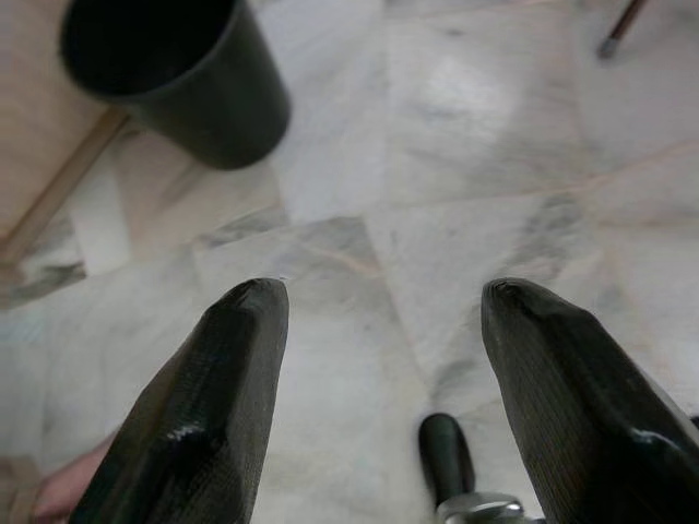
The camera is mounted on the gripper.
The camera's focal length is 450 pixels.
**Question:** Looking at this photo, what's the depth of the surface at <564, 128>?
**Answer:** 78.7 cm.

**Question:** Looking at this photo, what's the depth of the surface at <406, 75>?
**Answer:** 84.0 cm.

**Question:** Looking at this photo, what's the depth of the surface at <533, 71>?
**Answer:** 81.6 cm.

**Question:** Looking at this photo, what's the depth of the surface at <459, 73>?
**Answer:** 82.6 cm.

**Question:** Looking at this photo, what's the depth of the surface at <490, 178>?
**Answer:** 76.1 cm.

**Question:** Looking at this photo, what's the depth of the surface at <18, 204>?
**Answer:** 83.4 cm.

